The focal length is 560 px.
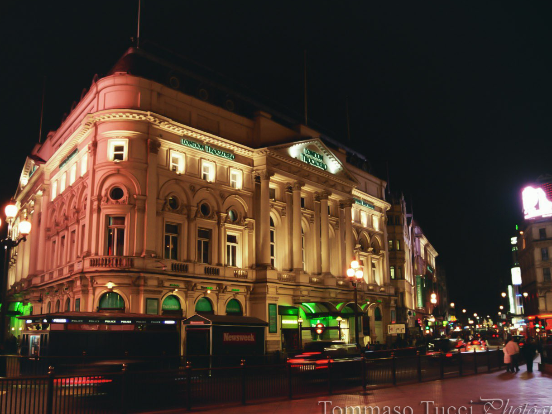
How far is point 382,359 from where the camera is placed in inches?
867

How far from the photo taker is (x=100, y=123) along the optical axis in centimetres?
3981

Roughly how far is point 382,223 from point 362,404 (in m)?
52.7

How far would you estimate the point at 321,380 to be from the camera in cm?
2046

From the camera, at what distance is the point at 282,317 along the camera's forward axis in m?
46.9

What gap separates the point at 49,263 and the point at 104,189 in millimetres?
13737

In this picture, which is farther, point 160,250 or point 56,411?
point 160,250

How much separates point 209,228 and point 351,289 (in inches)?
744

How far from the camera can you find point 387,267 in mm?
66850

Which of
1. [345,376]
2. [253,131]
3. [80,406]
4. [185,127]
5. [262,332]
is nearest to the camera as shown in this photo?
[80,406]

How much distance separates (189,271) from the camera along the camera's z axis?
4071 centimetres

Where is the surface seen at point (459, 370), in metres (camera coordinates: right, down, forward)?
(8.51, 7.60, 26.03)

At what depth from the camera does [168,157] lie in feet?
135

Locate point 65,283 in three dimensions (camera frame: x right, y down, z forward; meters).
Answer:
(-15.44, 5.63, 40.74)

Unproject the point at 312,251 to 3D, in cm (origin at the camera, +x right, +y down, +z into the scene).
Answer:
(339, 418, 5227)

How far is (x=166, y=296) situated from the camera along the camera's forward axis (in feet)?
129

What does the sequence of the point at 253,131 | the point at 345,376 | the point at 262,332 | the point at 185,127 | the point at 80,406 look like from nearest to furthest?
the point at 80,406 → the point at 345,376 → the point at 262,332 → the point at 185,127 → the point at 253,131

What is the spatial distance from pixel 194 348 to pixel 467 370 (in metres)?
14.4

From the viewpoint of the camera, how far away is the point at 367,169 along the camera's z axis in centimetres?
6952

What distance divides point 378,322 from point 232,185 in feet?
91.1

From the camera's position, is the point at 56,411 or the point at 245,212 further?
the point at 245,212

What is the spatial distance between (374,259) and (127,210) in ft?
116
